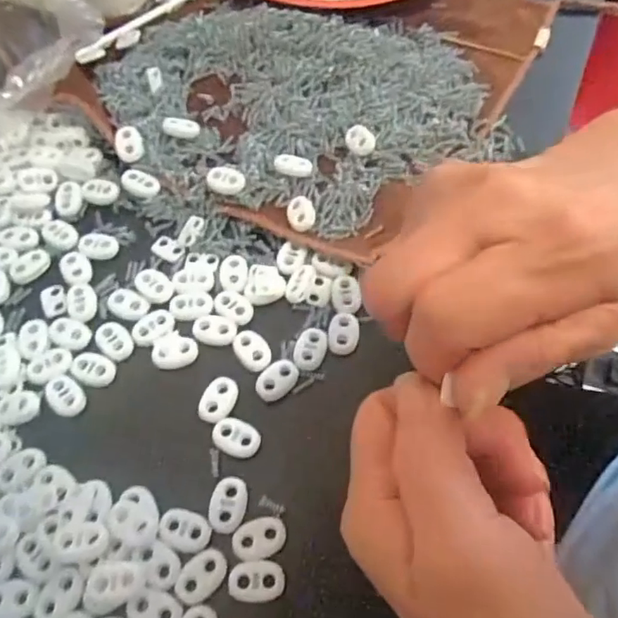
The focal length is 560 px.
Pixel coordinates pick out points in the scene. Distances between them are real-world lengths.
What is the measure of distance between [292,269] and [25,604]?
19.2 centimetres

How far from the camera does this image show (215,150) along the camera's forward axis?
35.5 cm

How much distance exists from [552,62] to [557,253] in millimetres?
359

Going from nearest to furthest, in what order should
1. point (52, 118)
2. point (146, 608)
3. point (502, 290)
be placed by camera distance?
1. point (502, 290)
2. point (146, 608)
3. point (52, 118)

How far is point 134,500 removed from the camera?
0.244 meters

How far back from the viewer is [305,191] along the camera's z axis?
0.332m

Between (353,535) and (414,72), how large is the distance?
0.310 meters

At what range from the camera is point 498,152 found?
0.342 m

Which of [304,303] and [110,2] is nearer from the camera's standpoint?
[304,303]

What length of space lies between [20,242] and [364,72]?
0.788 feet

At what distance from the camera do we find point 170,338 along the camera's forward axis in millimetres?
288

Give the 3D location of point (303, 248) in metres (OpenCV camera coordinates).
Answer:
(-0.003, -0.033, 0.310)

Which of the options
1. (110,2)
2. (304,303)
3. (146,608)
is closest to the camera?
(146,608)

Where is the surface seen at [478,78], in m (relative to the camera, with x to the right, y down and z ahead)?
(0.113, -0.154, 0.377)

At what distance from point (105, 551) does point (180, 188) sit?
7.89 inches

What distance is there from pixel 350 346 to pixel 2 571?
0.179 metres

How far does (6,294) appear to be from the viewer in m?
0.308

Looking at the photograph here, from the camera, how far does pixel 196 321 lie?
0.955ft

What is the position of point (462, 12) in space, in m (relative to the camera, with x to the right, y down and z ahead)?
(0.112, -0.216, 0.412)

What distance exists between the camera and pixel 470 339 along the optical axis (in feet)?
0.516

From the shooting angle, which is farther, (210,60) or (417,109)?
(210,60)

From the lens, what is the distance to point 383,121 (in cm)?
35.5
